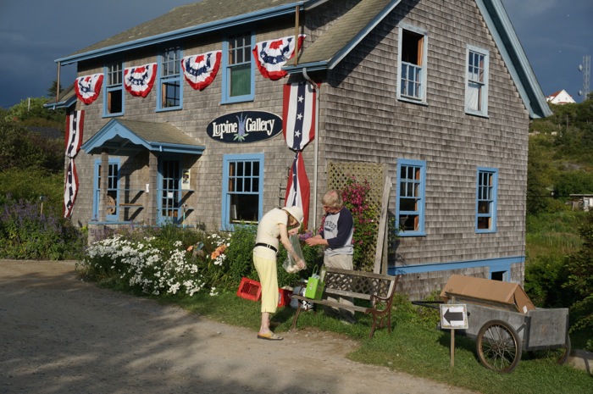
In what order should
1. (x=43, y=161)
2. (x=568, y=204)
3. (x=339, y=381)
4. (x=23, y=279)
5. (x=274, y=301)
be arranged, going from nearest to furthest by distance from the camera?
1. (x=339, y=381)
2. (x=274, y=301)
3. (x=23, y=279)
4. (x=43, y=161)
5. (x=568, y=204)

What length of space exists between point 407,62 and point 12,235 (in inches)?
442

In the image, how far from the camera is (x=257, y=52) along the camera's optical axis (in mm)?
15758

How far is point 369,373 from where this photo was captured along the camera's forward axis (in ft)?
26.0

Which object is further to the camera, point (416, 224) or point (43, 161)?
point (43, 161)

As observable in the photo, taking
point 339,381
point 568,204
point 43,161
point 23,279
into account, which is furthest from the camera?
point 568,204

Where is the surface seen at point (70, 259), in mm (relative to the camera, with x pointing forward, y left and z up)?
(18328, 5912, -1642)

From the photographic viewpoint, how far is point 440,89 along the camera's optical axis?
56.7 ft

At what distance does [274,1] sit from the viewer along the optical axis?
1593 cm

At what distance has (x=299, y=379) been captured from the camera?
24.9 ft

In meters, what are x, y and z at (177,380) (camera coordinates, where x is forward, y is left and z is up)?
(7.41, 1.26, -1.94)

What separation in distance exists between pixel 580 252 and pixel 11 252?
1379 centimetres

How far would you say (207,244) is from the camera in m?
13.6

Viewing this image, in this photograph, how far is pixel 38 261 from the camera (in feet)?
57.5

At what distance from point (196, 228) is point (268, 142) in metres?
3.06

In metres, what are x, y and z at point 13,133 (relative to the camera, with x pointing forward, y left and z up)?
(34.62, 14.02, 3.14)

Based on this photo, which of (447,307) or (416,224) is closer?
(447,307)

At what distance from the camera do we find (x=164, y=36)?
17516 mm

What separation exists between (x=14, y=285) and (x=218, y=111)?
238 inches

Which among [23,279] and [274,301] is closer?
[274,301]

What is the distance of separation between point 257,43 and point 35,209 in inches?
307

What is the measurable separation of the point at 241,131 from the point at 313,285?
696 centimetres

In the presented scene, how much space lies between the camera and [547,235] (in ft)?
99.1
